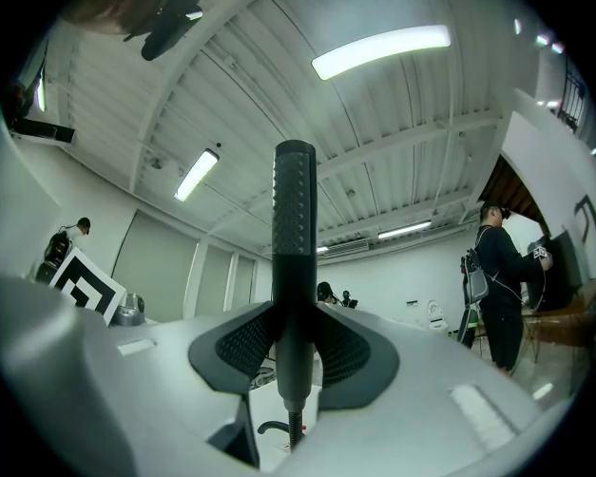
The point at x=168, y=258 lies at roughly 7.9 ft from the camera.
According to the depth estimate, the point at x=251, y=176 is 6.2 ft from the camera.
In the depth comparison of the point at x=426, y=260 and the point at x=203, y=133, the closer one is the point at x=203, y=133.
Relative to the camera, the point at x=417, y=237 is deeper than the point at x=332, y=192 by 2.9 ft.
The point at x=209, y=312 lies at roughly 9.1 ft from the camera.
